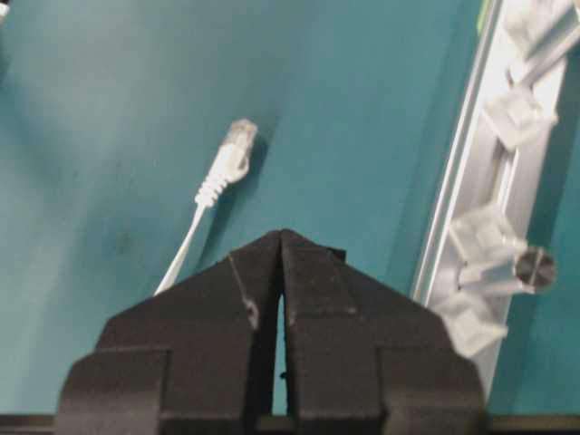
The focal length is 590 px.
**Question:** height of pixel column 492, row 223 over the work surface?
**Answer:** 3.6 cm

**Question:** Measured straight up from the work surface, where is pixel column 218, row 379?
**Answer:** 17.4 cm

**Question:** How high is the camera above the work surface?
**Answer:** 23.6 cm

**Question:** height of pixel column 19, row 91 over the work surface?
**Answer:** 0.0 cm

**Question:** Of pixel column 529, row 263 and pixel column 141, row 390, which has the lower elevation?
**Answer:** pixel column 529, row 263

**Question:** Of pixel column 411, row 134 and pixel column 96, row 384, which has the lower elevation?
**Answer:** pixel column 411, row 134

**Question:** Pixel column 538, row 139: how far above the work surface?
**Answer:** 3.3 cm

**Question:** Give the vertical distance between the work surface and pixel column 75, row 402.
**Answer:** 17.6 cm

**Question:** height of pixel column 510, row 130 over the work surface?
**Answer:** 3.6 cm

